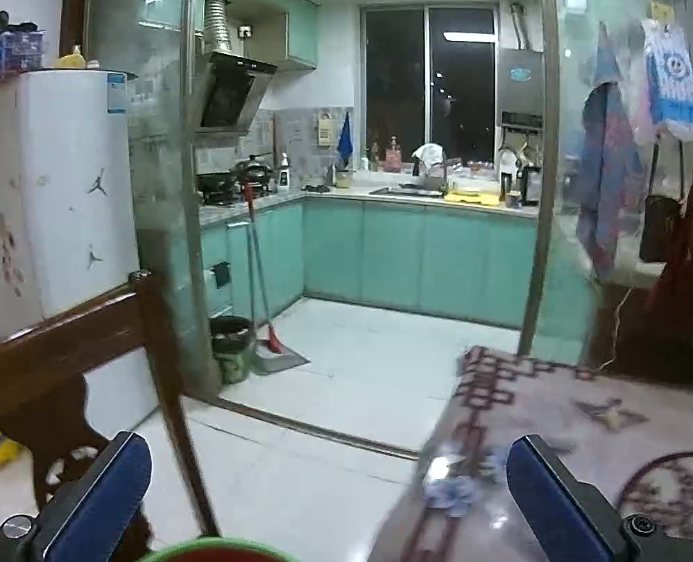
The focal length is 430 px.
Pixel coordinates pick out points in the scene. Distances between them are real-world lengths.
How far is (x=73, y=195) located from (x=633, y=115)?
1.720 meters

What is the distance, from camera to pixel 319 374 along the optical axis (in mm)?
2077

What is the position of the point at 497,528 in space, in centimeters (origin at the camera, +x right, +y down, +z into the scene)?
(16.5, 26.0, 37.8)

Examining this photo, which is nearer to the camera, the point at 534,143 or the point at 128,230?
the point at 128,230

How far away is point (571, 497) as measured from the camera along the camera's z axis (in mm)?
80

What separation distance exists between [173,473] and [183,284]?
30.30 inches

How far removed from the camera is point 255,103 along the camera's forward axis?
270.1cm

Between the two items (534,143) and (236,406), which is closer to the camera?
(236,406)

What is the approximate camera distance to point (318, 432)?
1.636m

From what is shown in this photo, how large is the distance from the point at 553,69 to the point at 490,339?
5.906ft

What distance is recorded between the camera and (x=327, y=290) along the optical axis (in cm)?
302.4

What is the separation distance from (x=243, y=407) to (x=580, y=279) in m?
1.433

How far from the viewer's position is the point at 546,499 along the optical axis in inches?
3.44

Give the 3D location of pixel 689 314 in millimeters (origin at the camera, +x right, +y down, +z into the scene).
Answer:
(988, 77, 929)

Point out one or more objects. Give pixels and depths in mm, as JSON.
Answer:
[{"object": "table", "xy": [576, 441], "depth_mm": 506}, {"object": "wooden chair", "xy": [57, 380], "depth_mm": 420}, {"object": "white fridge", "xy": [57, 186], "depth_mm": 1130}]

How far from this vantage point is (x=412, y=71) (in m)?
2.939

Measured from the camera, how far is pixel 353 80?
9.965ft

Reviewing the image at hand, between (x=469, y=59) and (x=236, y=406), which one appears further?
(x=469, y=59)
